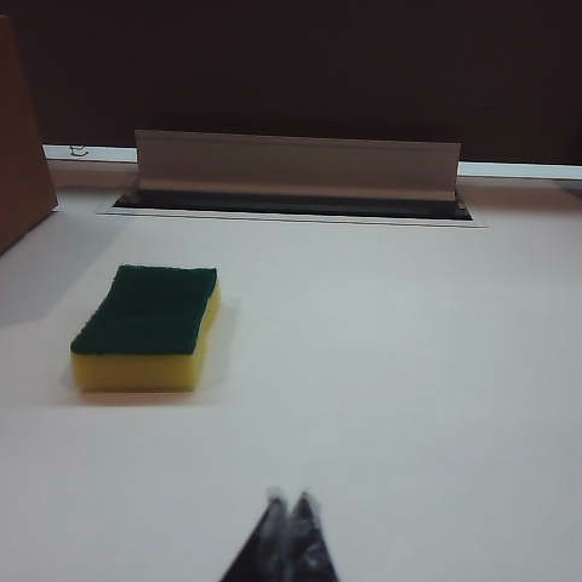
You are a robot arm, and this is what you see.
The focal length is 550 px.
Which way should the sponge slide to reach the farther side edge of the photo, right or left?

Right

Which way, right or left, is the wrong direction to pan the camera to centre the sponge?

Right

